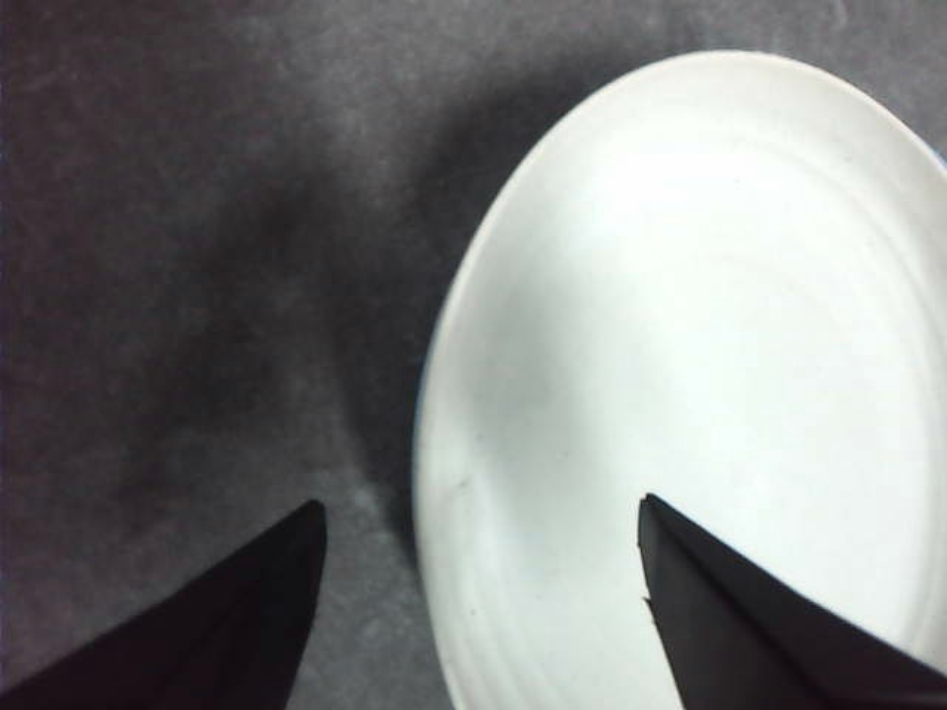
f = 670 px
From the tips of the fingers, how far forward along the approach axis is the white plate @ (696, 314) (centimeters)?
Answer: Along the tool axis, the white plate @ (696, 314) sits beyond the tool tip by 7.7 cm.
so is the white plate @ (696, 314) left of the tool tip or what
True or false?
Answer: False.
